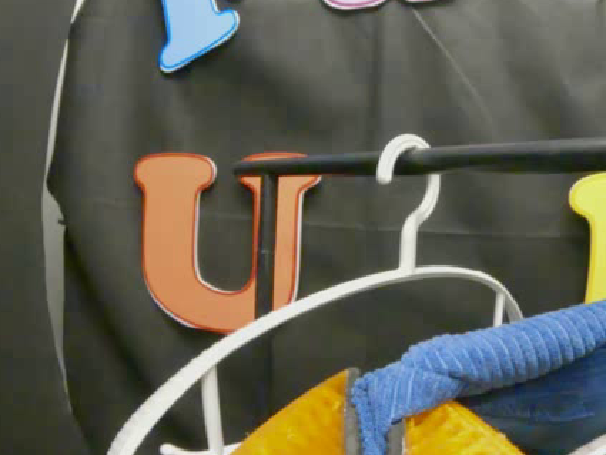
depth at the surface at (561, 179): 0.488 metres.
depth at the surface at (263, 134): 0.594 metres.
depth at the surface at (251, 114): 0.597 metres.
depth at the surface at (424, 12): 0.522 metres.
